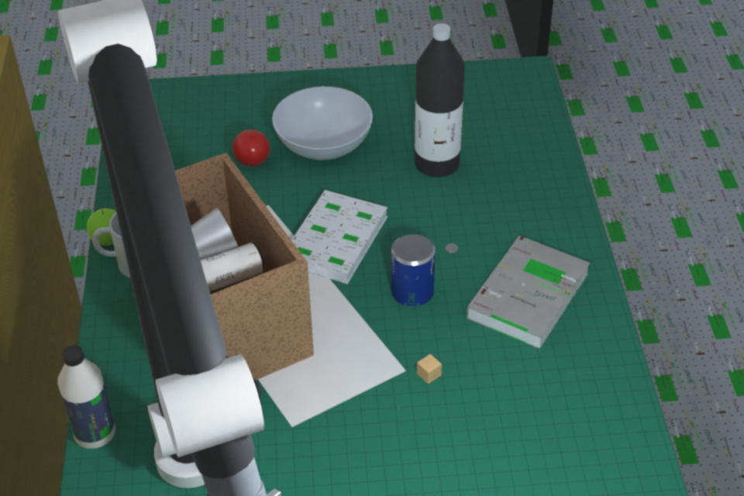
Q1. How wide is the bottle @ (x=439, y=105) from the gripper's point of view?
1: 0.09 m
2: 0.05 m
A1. 1: 0.09 m

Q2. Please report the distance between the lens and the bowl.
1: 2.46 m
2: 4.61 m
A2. 1: 2.46 m

